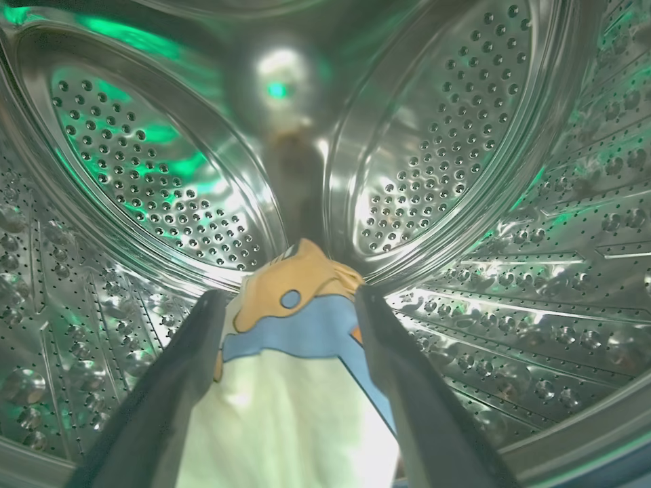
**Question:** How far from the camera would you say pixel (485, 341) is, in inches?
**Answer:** 10.8 in from the camera.

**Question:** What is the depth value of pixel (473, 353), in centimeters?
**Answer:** 27.5 cm from the camera.

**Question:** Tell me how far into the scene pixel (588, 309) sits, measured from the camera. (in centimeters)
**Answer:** Its depth is about 23.0 cm.

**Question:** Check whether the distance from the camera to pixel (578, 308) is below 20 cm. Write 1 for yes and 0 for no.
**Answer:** 0

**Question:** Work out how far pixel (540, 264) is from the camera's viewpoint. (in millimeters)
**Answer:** Maybe 273 mm.

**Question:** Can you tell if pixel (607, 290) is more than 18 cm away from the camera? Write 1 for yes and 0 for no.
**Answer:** 1

